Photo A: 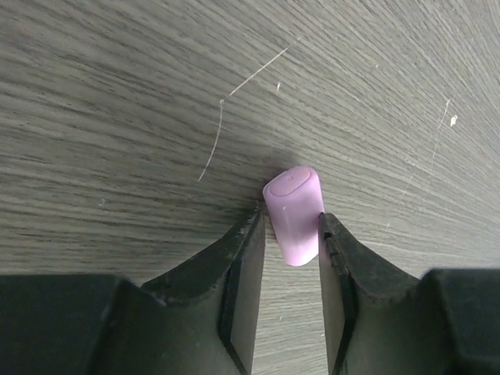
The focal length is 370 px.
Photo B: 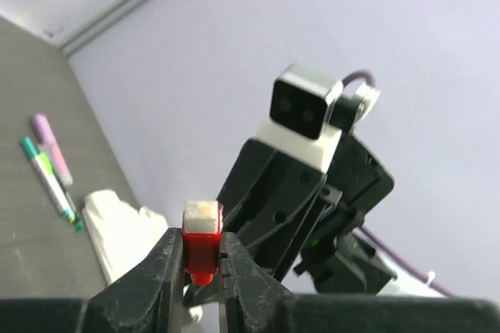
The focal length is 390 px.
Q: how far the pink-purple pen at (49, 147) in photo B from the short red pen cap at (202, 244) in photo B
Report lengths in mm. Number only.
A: 516
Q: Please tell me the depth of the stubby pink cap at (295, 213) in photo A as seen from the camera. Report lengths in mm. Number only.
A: 142
